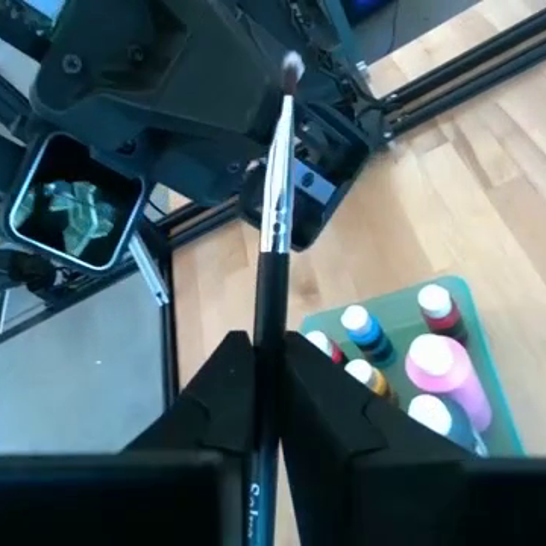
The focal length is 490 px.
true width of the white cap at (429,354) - 3.2 cm.
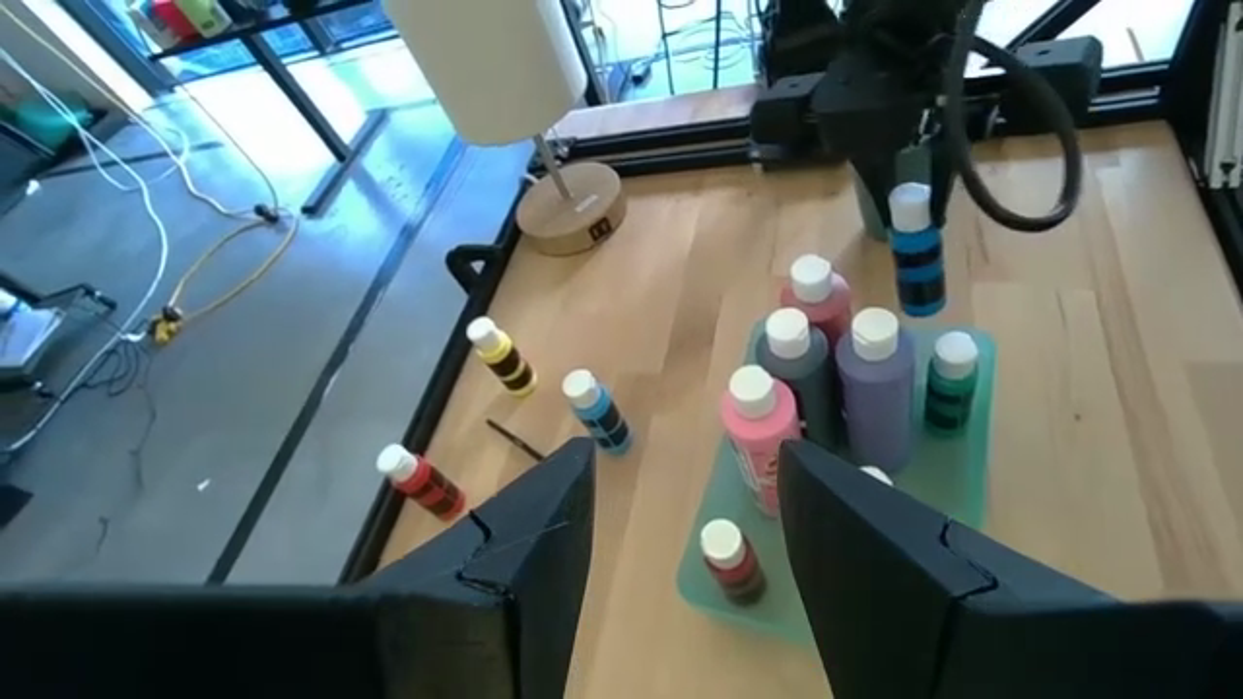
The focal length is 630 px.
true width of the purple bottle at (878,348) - 4.4 cm.
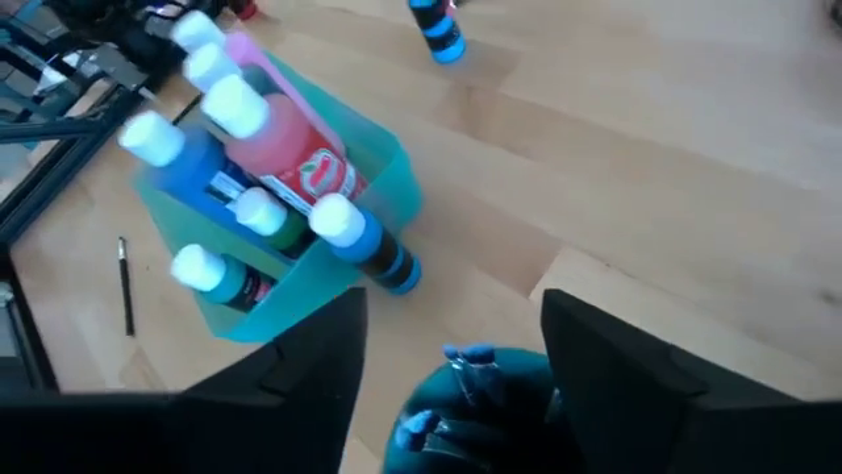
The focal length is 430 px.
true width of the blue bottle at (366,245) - 3.2 cm.
